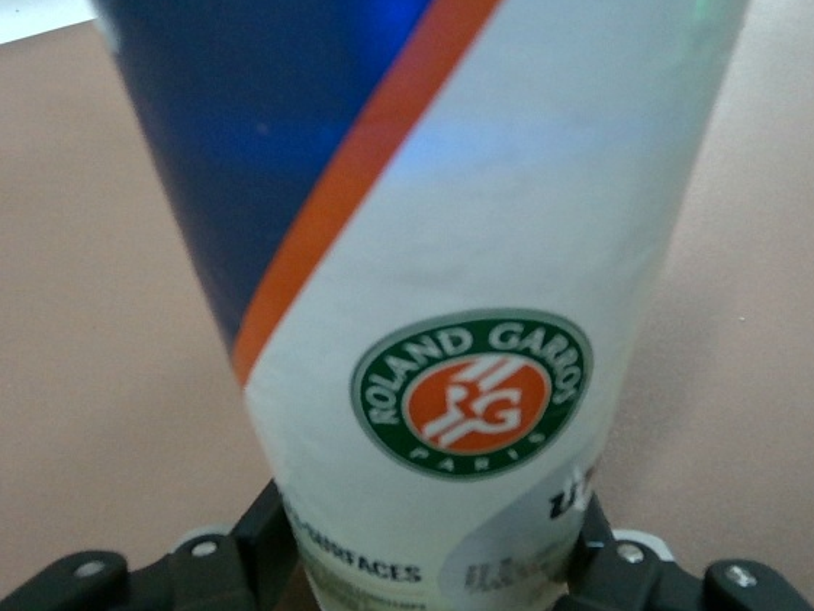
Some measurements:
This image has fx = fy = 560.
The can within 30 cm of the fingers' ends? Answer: yes
